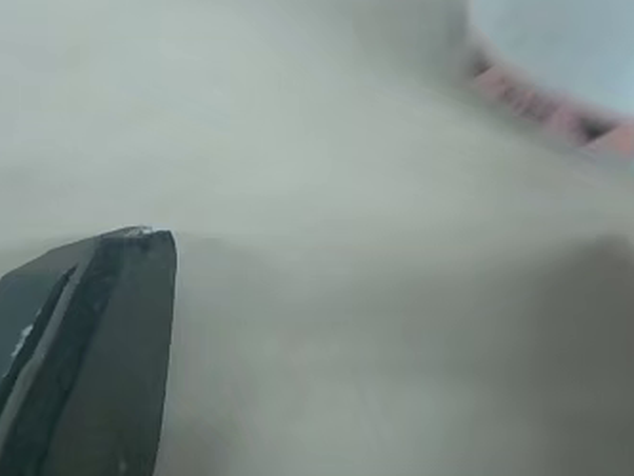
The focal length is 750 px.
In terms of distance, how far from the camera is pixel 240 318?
10.0 cm

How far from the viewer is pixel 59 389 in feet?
0.212

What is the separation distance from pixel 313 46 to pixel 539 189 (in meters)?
0.048

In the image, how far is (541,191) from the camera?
0.114m

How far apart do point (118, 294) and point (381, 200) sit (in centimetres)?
4.7

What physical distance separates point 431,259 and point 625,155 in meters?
0.036

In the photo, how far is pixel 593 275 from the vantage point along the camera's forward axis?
0.105 metres

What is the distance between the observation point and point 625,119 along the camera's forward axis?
0.108 meters

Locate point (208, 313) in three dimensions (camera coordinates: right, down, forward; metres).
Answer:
(-0.014, 0.010, 0.101)

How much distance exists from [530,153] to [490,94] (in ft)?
0.044

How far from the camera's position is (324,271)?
105 mm

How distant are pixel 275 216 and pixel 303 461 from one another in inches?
1.43

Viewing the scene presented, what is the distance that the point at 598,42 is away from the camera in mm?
101

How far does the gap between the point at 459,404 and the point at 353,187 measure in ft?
0.122

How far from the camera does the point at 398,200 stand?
0.112 metres

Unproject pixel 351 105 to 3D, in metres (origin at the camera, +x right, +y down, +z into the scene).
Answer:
(0.006, -0.022, 0.124)

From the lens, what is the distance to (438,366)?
0.096m

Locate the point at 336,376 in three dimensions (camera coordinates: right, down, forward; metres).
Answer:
(0.002, 0.017, 0.095)
